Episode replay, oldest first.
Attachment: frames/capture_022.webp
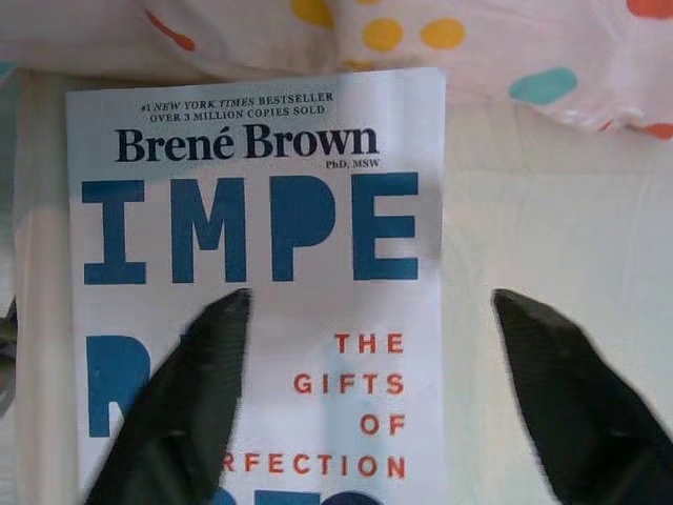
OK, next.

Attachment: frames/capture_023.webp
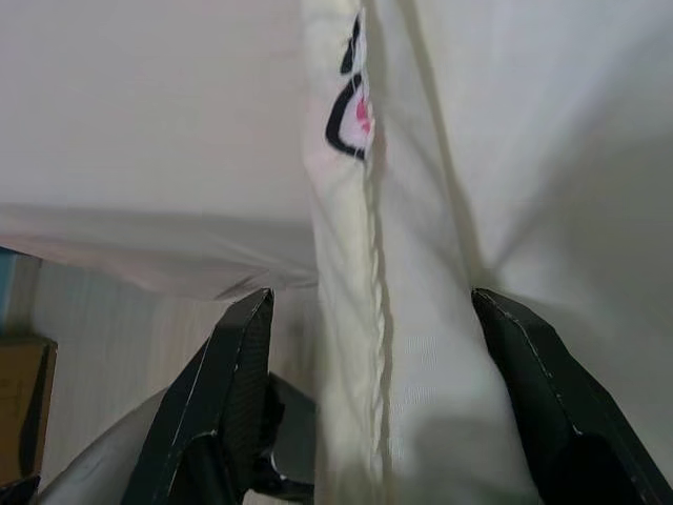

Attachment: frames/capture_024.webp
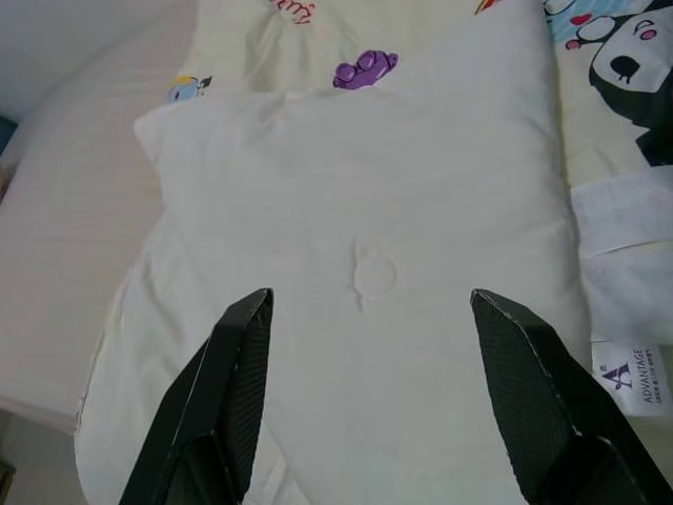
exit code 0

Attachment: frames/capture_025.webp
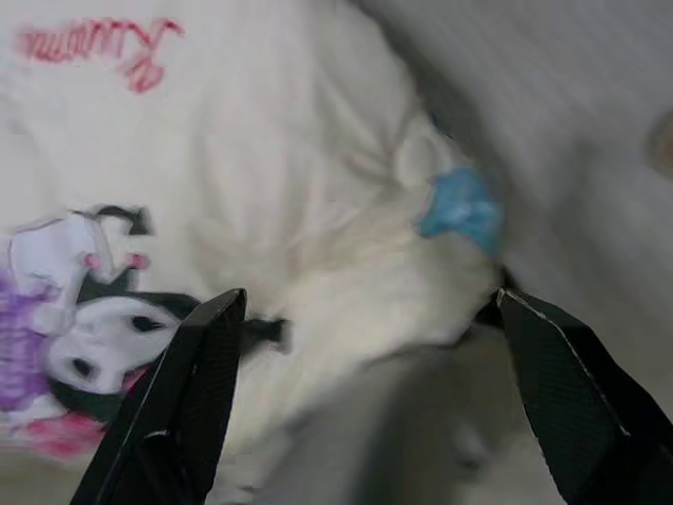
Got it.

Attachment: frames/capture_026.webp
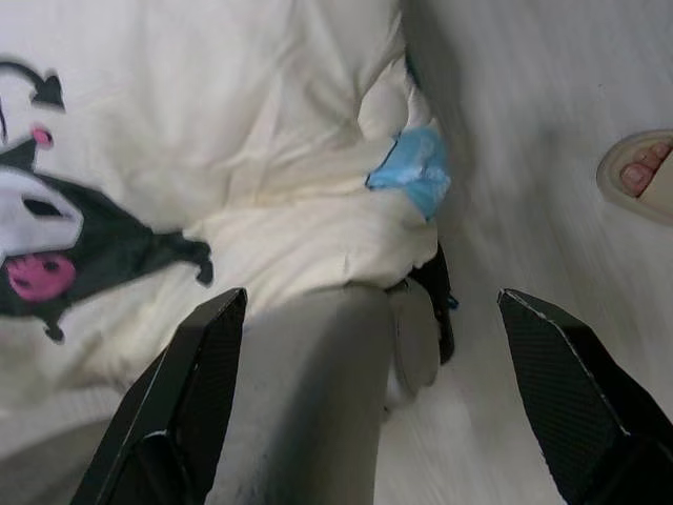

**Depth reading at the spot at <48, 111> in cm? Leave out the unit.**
22.5

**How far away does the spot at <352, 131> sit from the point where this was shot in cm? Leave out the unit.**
23.8

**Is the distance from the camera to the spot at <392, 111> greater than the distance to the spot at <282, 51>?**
Yes.

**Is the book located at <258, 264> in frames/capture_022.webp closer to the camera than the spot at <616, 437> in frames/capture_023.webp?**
No.

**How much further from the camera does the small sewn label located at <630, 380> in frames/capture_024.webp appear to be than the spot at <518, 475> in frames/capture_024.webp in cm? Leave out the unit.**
13.5

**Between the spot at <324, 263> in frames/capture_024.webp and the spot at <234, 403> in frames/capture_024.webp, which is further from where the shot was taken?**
spot at <324, 263> in frames/capture_024.webp

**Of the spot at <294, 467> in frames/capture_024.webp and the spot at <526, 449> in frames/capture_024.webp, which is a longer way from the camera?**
spot at <294, 467> in frames/capture_024.webp

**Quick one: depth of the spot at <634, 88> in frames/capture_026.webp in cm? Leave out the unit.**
50.9

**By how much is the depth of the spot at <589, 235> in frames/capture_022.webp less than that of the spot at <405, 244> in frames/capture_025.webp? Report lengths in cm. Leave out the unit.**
3.4

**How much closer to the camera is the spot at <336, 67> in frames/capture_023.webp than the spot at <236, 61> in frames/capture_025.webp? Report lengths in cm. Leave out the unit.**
13.3

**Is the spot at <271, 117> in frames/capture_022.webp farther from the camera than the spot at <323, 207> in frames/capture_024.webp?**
No.

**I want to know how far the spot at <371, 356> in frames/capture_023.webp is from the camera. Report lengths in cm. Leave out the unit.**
8.1

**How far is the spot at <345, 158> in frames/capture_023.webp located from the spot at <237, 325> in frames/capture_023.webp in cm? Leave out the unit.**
4.2

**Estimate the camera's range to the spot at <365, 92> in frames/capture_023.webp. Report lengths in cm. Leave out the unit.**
9.5

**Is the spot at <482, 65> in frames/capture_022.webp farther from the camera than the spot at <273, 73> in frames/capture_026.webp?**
No.

